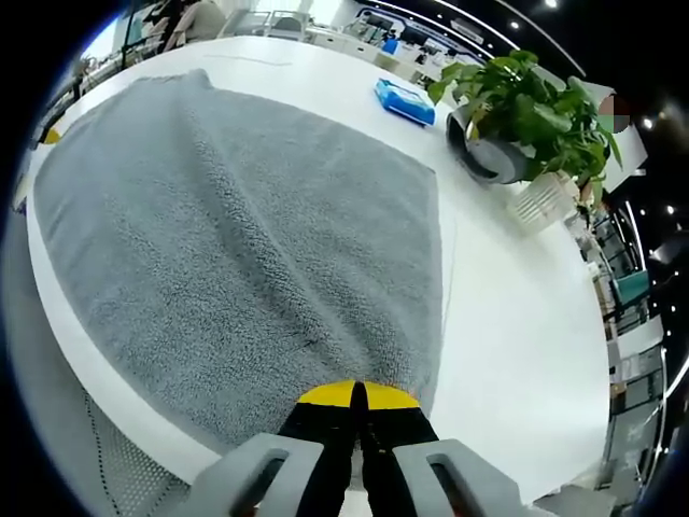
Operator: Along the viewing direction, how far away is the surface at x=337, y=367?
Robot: 11.6 cm
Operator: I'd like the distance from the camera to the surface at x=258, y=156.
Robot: 16.7 cm
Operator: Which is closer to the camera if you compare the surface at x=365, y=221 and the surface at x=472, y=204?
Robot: the surface at x=365, y=221
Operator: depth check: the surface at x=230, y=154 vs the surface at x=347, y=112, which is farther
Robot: the surface at x=347, y=112
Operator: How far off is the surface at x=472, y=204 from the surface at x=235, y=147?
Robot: 30.2 cm
